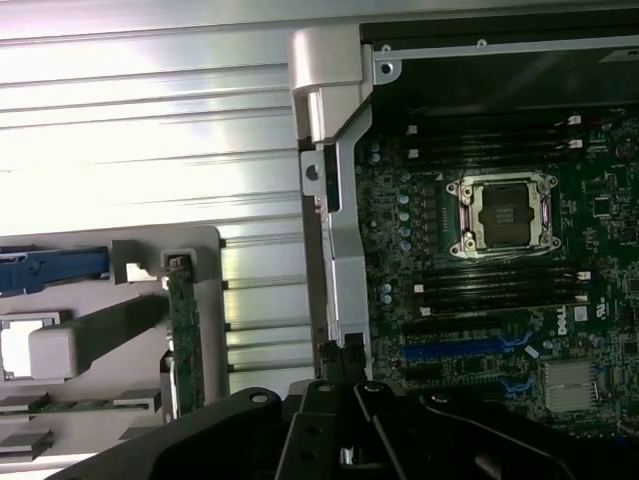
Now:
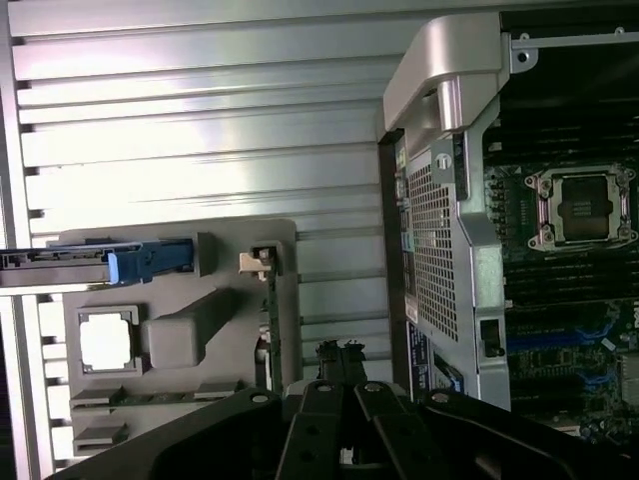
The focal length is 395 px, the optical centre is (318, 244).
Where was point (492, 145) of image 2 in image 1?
[410, 152]
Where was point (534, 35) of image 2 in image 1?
[396, 47]
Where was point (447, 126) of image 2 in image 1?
[316, 137]
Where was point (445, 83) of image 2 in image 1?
[312, 94]
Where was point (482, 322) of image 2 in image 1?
[347, 335]
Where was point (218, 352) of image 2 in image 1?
[144, 358]
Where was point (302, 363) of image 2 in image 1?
[227, 369]
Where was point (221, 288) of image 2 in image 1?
[144, 295]
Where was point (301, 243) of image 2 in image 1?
[226, 250]
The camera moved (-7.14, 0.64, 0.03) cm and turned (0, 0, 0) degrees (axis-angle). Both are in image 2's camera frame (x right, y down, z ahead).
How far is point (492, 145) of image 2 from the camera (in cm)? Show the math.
Match in image 1: (410, 152)
Lens distortion: small
With the camera's turn undone = (410, 152) rotated by (0, 0, 0) degrees = (410, 152)
Parallax in x = 410 - 492 = -82 px
Pixels from centre = 410 - 318 = 92 px
Depth = (focal length * move right - pixels from centre * move ahead) / parallax = (395 * (-7.14) - 92 * 0.03) / (-82) = (-2820.3 - 2.76) / (-82) = -2823.06 / (-82) = 34.4 cm
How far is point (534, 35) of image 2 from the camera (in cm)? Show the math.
Match in image 1: (396, 47)
Lens distortion: small
With the camera's turn undone = (396, 47) rotated by (0, 0, 0) degrees = (396, 47)
Parallax in x = 396 - 534 = -138 px
Pixels from centre = 396 - 318 = 78 px
Depth = (focal length * move right - pixels from centre * move ahead) / parallax = (395 * (-7.14) - 78 * 0.03) / (-138) = (-2820.3 - 2.34) / (-138) = -2822.64 / (-138) = 20.5 cm
